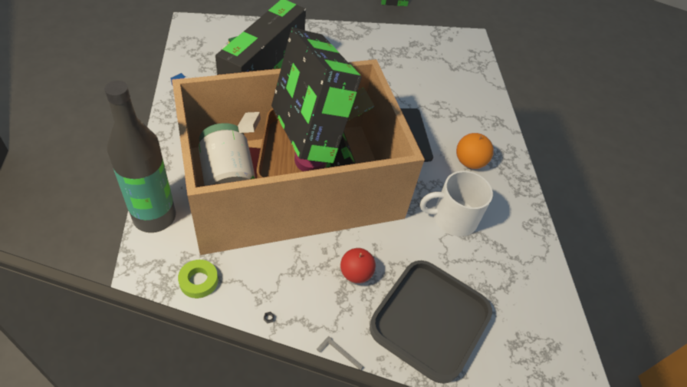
From this vantage point, how far off is the tray located at (431, 321)? Answer: approx. 0.91 metres
How much distance separates the camera from the block located at (249, 122)? Answer: approx. 0.96 metres
Quick one: depth of the hex key located at (340, 350)? Answer: approx. 0.86 metres
What distance separates the point at (198, 179) from the camera? Answer: approx. 1.04 metres
Depth estimate for the point at (310, 219), please. Answer: approx. 0.95 metres
For my depth test, please say which of the point at (657, 290) and the point at (456, 191) is the farther object. Answer: the point at (657, 290)
Estimate the camera's range to the point at (84, 272). Answer: approx. 1.90 metres
